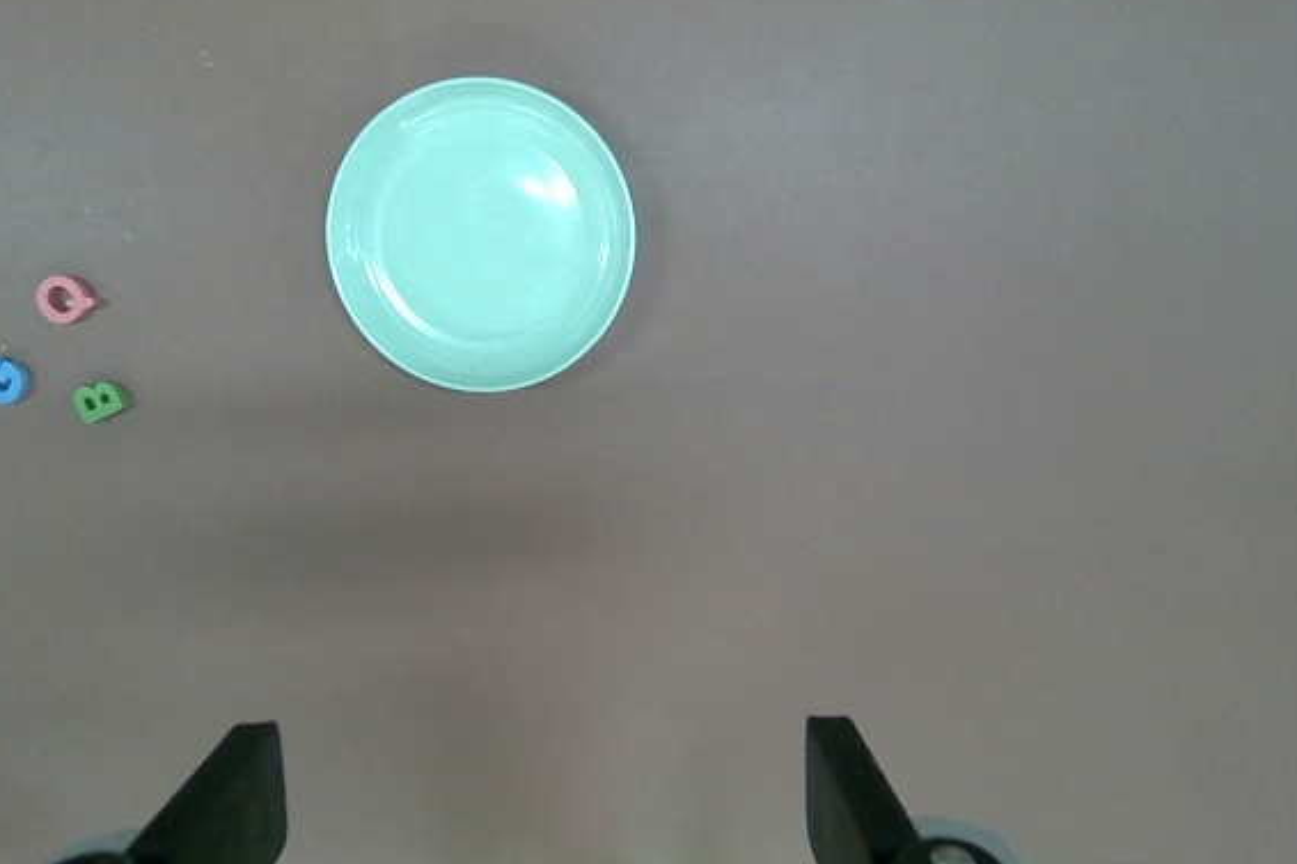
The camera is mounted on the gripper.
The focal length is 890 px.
(1) Can you tell whether the pale mint plate at x=477, y=207 is broader than 3.4 inches? True or false?
Solution: True
(2) What is the distance between the camera and the pale mint plate at x=477, y=207?
Solution: 23.0 inches
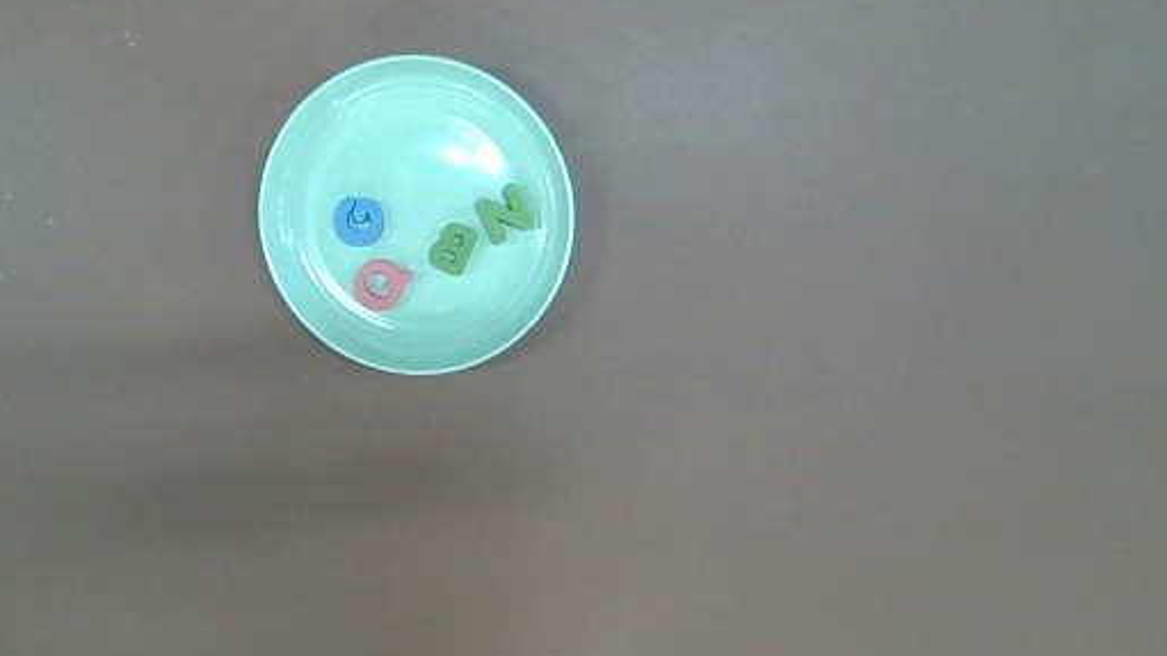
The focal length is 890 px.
(3) What is the distance between the camera and the pale mint plate at x=419, y=190?
Solution: 22.6 inches
